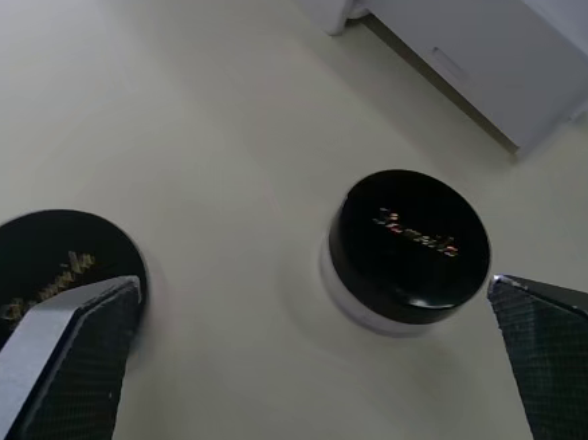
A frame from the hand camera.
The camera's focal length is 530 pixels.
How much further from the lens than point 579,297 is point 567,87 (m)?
0.109 m.
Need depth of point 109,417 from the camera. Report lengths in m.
0.083 m.
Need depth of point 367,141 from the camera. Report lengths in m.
0.212 m.
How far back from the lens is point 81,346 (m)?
0.071 m.
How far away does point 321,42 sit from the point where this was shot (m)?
0.238 m.
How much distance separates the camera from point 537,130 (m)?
0.213 m.
